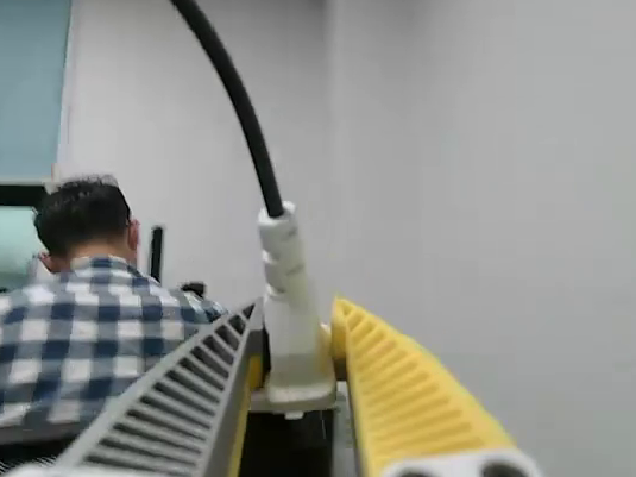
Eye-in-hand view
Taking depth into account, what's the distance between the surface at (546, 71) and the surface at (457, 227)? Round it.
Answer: Approximately 38 cm.
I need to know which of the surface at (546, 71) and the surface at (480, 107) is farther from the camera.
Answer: Farther: the surface at (480, 107)
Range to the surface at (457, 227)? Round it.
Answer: Maybe 115 cm.
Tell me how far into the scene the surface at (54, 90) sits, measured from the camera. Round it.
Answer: Somewhere near 180 cm.
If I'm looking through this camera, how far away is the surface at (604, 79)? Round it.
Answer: Depth: 75 cm.
